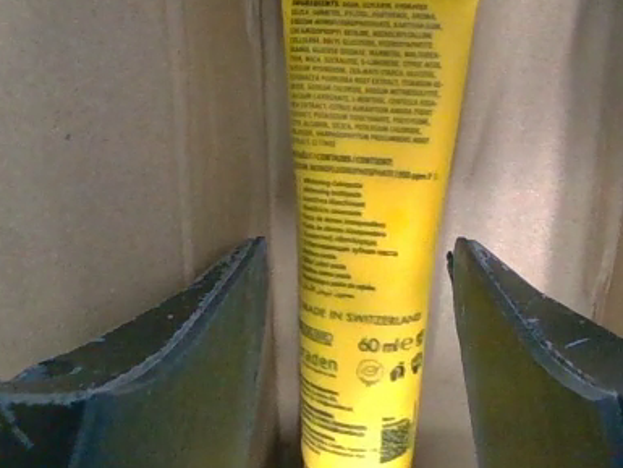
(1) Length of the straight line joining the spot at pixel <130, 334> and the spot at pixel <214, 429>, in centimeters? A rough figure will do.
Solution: I'd say 2 centimeters.
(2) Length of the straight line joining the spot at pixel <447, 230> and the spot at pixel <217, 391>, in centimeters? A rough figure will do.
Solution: I'd say 9 centimeters.
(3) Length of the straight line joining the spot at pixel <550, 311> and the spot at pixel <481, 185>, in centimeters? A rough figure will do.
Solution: I'd say 7 centimeters.
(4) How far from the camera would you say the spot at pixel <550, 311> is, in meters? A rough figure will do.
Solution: Looks like 0.10 meters.
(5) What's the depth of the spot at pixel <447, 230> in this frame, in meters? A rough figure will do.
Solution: That's 0.17 meters.
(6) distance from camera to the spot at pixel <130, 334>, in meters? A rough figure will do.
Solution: About 0.09 meters from the camera.
